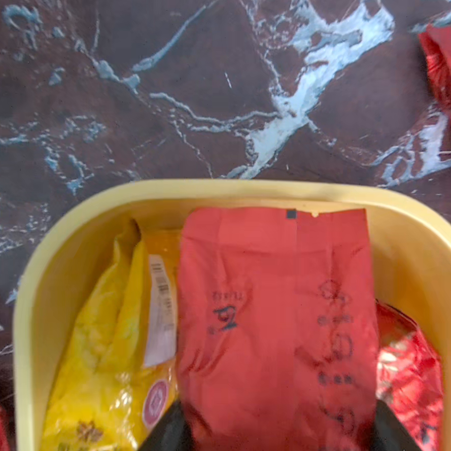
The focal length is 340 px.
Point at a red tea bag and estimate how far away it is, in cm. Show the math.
Location: (278, 332)
Edges: (177, 367), (375, 365)
Apparent span = sqrt((375 - 177)**2 + (367 - 365)**2) = 198 px
Physical span ~ 5.2 cm
Depth = focal length * physical span / apparent span = 340 * 5.2 / 198 = 8.9 cm
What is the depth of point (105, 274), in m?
0.125
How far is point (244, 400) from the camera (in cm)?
8.7
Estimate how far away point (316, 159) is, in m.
0.177
